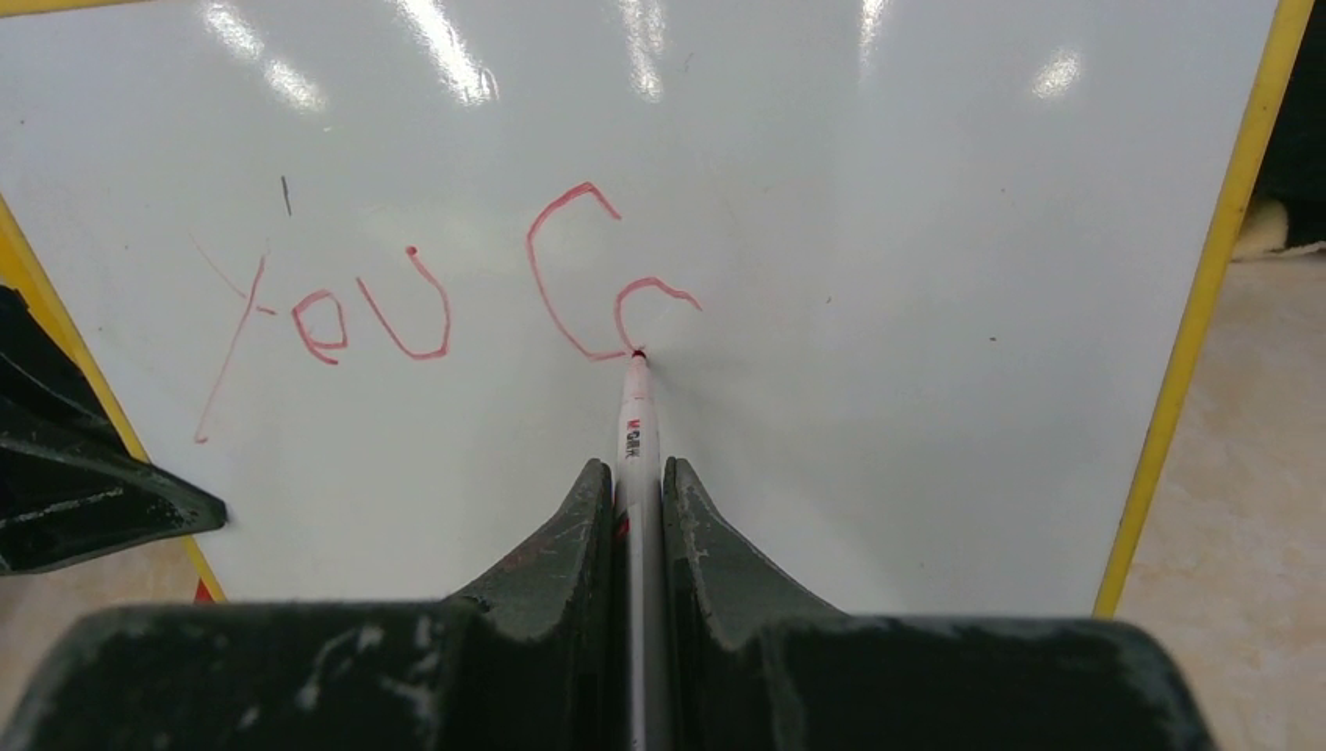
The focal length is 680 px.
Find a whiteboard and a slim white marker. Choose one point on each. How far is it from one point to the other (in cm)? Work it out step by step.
Whiteboard: at (904, 176), depth ≈ 16.5 cm
Slim white marker: at (637, 501), depth ≈ 12.9 cm
Offset across the image ≈ 9.7 cm
Depth offset = 16.5 − 12.9 = 3.6 cm
Distance = √(offset across the image² + depth offset²) = √(9.7² + 3.6²) = 10.3 cm
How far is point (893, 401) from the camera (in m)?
0.195
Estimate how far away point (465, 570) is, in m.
0.263
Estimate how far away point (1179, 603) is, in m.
0.291
